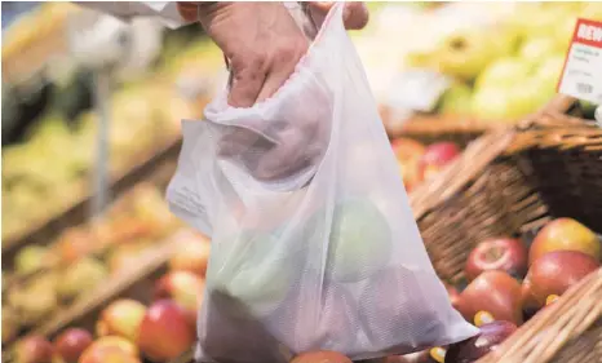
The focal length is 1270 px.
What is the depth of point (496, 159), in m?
1.481
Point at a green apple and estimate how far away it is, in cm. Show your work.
Position in the image: (358, 240)
Edges: (352, 280), (364, 198)
Size in pixels = √((364 − 352)² + (280 − 198)²) = 83 px
Actual size ≈ 7.9 cm
Distance from the camera = focal length × actual size / size in pixels = 1270 × 7.9 / 83 = 120.9 cm
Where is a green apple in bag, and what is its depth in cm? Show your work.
Position in the image: (251, 271)
Edges: (211, 256), (290, 287)
Size in pixels = √((290 − 211)² + (287 − 256)²) = 85 px
Actual size ≈ 7.9 cm
Distance from the camera = focal length × actual size / size in pixels = 1270 × 7.9 / 85 = 118.0 cm
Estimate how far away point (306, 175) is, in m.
1.201
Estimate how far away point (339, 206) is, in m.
1.200
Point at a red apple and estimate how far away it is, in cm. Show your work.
Position in the image: (492, 297)
Edges: (460, 296), (521, 299)
Size in pixels = √((521 − 460)² + (299 − 296)²) = 61 px
Actual size ≈ 6.3 cm
Distance from the camera = focal length × actual size / size in pixels = 1270 × 6.3 / 61 = 131.2 cm
